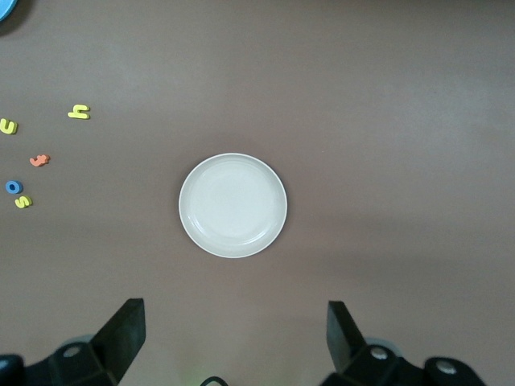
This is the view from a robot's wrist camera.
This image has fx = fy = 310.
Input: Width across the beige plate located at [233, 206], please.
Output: Approximately 20.1 cm.
